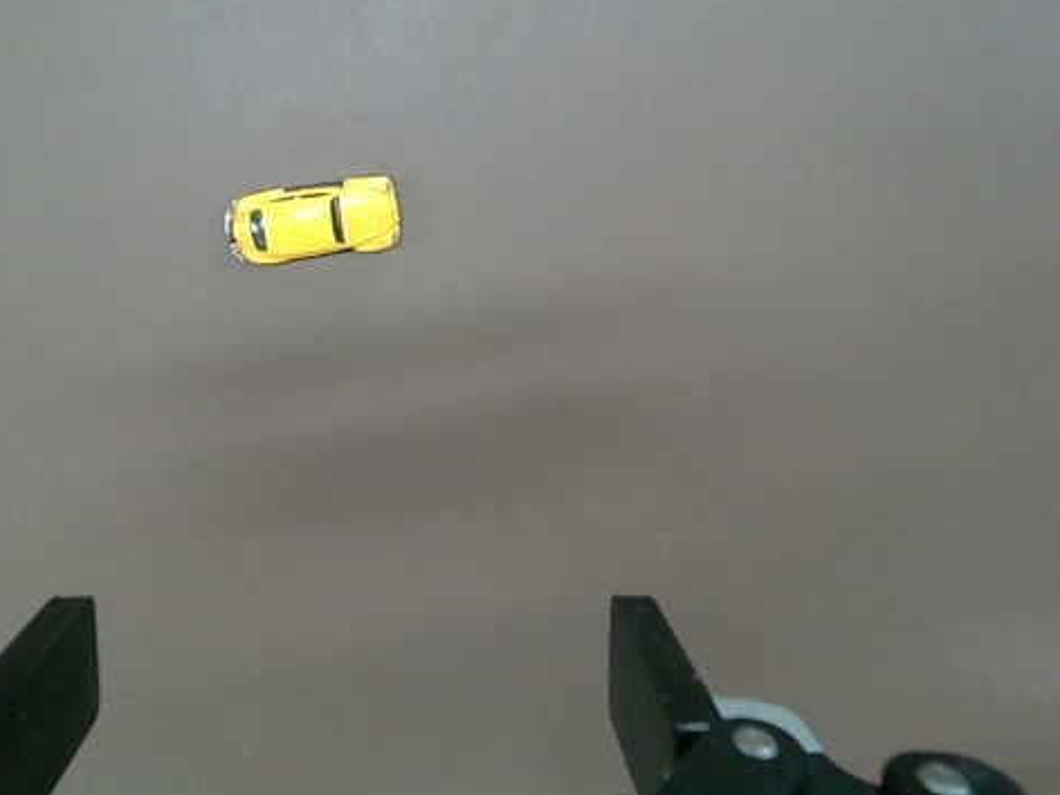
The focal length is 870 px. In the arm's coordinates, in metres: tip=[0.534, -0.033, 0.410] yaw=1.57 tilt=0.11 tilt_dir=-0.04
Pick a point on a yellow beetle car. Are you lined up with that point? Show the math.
Yellow beetle car: pixel (351, 214)
Where the gripper would land: (397, 251)
Gap right in the image ≈ -0.027 m
Gap up in the image ≈ 0.028 m
Image right, in the arm's axes = (cos(yaw), sin(yaw)) = (cos(1.57), sin(1.57)) = (0.001, 1.000)
Image up, in the arm's axes = (-sin(yaw), cos(yaw)) = (-1.000, 0.001)
Move = gap right * image right + gap up * image up = -0.027 * (0.001, 1.000) + 0.028 * (-1.000, 0.001) = (-0.028, -0.027) m
Target = tip + move = (0.534, -0.033) + (-0.028, -0.027) = (0.506, -0.060) m
Length of the move = sqrt((-0.028)^2 + (-0.027)^2) = 0.039 m
Lined up (within 0.02 m)? 0.039 >= 0.02, so no
